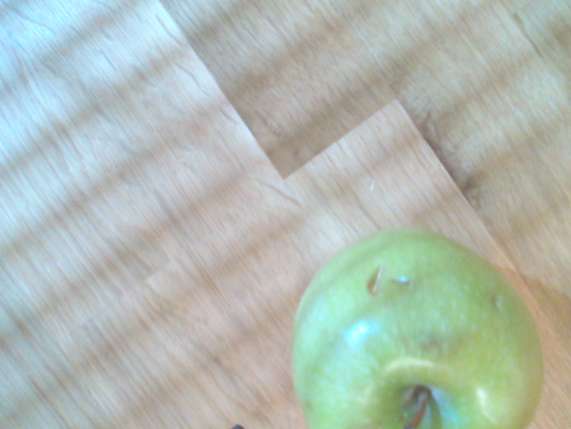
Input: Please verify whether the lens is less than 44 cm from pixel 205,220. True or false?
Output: True.
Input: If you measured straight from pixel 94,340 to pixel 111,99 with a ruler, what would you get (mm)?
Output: Around 89 mm.
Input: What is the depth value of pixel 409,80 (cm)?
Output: Around 19.8 cm.
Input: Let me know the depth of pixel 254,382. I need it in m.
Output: Around 0.202 m.
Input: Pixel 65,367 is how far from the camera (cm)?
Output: Around 20.3 cm.
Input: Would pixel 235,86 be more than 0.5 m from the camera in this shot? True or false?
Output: False.
